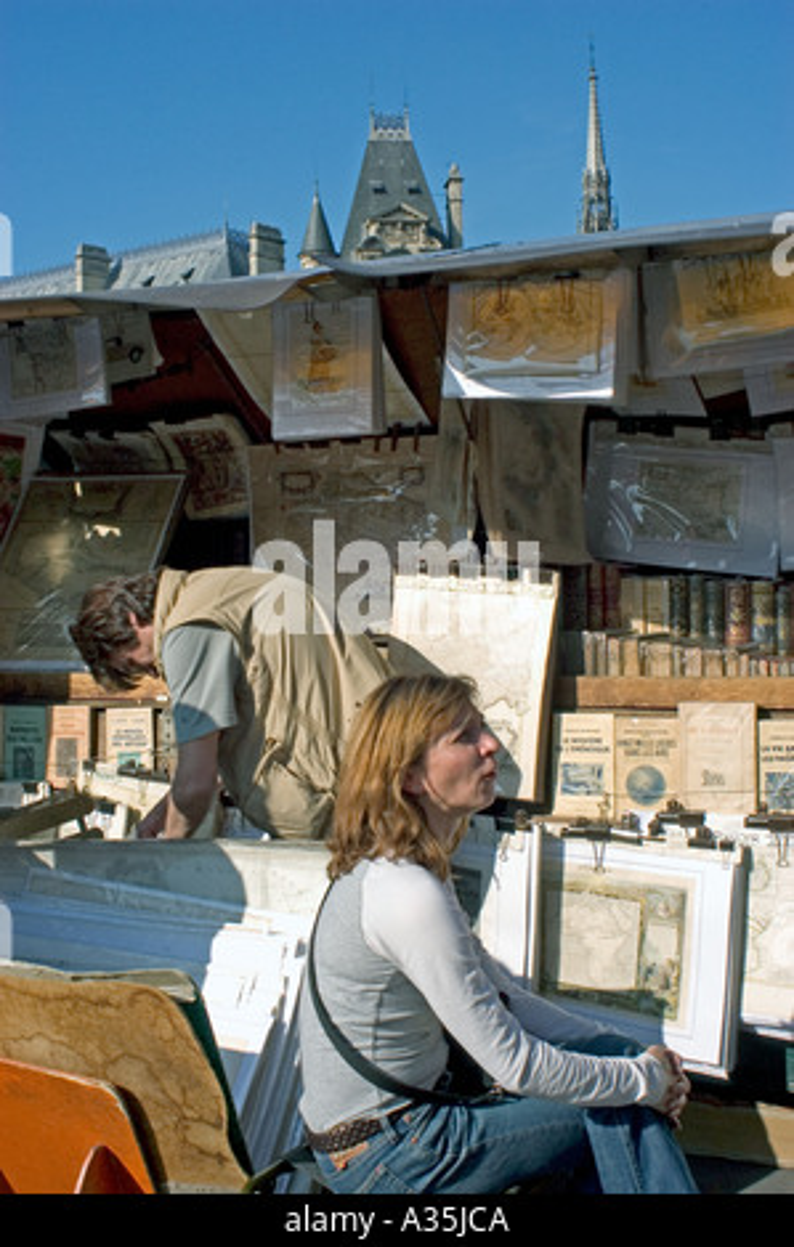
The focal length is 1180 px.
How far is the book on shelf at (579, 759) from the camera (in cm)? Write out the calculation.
Edges: (583, 712), (582, 819)
Real size ≈ 34.1 cm
Apparent size = √((583 − 582)² + (819 − 712)²) = 107 px
Depth = focal length × real size ÷ apparent size = 1180 × 34.1 ÷ 107 = 376.1 cm
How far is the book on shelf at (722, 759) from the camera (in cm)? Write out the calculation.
Edges: (715, 702), (715, 813)
Real size ≈ 34.5 cm
Apparent size = 813 − 702 = 111 px
Depth = focal length × real size ÷ apparent size = 1180 × 34.5 ÷ 111 = 366.8 cm
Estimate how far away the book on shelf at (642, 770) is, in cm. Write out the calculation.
Edges: (646, 712), (647, 812)
Real size ≈ 31.7 cm
Apparent size = √((647 − 646)² + (812 − 712)²) = 100 px
Depth = focal length × real size ÷ apparent size = 1180 × 31.7 ÷ 100 = 374.1 cm
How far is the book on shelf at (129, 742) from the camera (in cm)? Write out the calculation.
Edges: (126, 706), (126, 766)
Real size ≈ 21.5 cm
Apparent size = 766 − 706 = 60 px
Depth = focal length × real size ÷ apparent size = 1180 × 21.5 ÷ 60 = 422.8 cm
